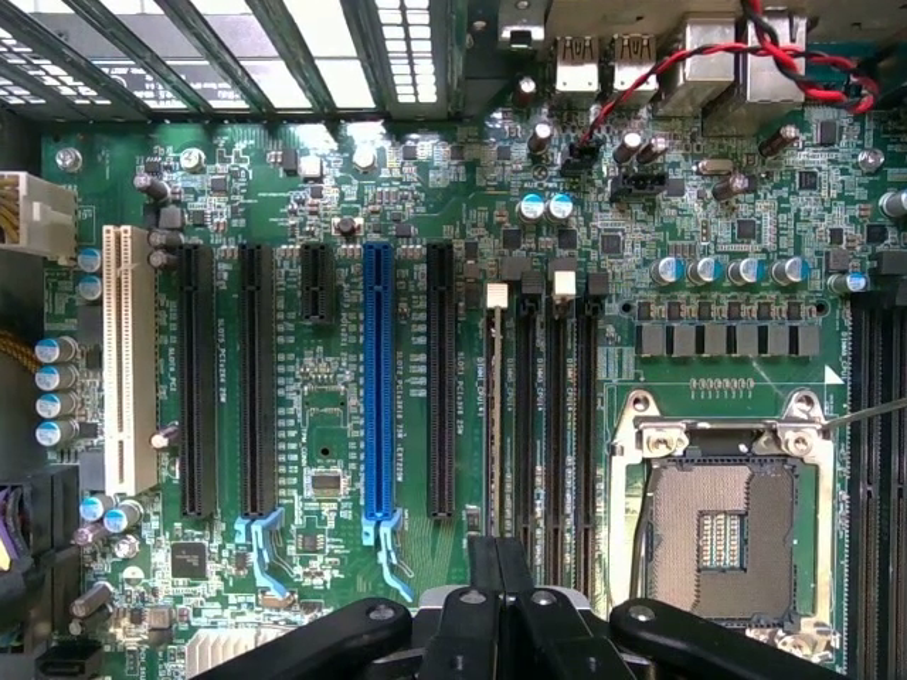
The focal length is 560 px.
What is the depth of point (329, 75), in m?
0.16
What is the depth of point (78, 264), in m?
0.19
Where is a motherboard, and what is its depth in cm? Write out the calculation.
Location: (376, 346)
Edge pixels: (42, 396), (851, 383)
Size in the image = √((851 − 42)² + (396 − 383)²) = 809 px
True size ≈ 27.2 cm
Distance from the camera = focal length × true size / size in the image = 560 × 27.2 / 809 = 18.8 cm
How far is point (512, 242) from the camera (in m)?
0.19
